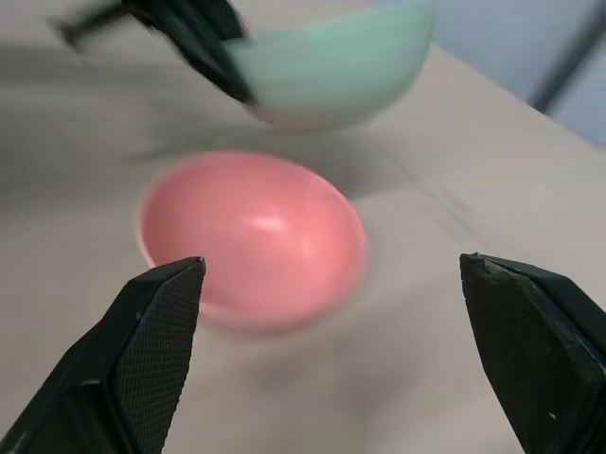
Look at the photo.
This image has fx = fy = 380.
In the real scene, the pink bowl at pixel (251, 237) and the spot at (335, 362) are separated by 10.6 centimeters, point to point.
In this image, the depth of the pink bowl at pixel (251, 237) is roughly 27.7 centimeters.
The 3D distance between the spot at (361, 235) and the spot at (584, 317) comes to 20.4 centimeters.
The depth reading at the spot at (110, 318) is 6.7 centimeters.
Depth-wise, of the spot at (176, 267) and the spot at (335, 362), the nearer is the spot at (176, 267).
